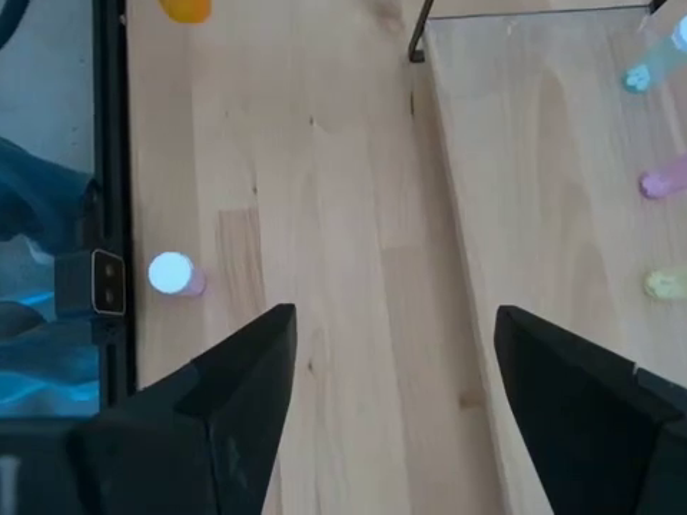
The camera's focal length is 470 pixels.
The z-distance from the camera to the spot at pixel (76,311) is 29.7 cm.
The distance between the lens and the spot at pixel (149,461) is 4.5 cm.
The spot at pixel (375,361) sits 36.0 cm from the camera.
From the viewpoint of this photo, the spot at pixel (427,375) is 36.0 cm away.
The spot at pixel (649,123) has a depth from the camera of 36.7 cm.
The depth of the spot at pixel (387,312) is 36.7 cm.
